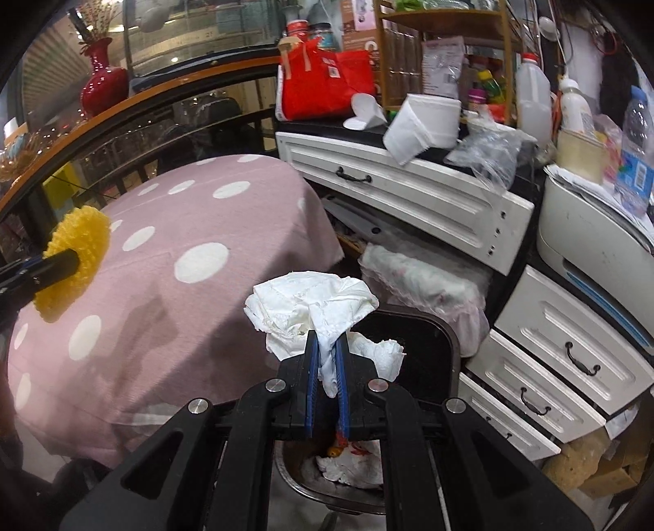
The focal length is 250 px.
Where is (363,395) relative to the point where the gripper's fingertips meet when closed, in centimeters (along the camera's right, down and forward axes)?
(1.1, 0.4, -5.2)

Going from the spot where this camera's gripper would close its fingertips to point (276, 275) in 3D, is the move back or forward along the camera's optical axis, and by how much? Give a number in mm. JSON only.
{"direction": "forward", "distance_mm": 117}

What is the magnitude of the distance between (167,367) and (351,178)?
20.38 inches

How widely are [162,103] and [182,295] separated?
96.2cm

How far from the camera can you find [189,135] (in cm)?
104.0

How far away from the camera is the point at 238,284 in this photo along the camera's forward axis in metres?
0.224

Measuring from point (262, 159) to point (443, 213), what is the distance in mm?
410

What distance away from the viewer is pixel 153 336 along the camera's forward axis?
7.26 inches

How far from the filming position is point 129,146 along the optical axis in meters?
0.933

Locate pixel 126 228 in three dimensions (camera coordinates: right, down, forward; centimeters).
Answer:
(-40.2, -9.1, 37.4)

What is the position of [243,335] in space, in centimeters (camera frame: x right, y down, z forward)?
(-7.7, 5.5, 21.4)

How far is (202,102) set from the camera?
4.239ft

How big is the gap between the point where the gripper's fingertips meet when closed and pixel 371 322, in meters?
0.297

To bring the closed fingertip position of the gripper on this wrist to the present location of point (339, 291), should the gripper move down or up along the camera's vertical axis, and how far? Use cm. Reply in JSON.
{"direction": "up", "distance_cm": 2.8}

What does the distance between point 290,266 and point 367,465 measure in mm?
407

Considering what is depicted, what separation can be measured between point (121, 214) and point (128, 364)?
1.619 feet

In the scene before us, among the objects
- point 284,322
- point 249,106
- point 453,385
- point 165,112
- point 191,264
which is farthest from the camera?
point 249,106

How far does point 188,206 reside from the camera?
386 millimetres

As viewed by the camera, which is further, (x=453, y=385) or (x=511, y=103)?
(x=511, y=103)

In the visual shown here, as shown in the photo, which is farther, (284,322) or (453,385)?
(453,385)

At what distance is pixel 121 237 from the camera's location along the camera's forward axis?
35.1cm

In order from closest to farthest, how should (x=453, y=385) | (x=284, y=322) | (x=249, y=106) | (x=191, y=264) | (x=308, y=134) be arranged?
(x=284, y=322)
(x=191, y=264)
(x=453, y=385)
(x=308, y=134)
(x=249, y=106)

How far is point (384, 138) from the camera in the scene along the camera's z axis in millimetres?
435

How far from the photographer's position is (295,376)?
0.281ft

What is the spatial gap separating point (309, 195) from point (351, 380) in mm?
329

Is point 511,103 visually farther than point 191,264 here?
Yes

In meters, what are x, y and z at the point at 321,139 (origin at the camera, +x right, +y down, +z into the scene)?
(-0.017, -0.363, 0.602)
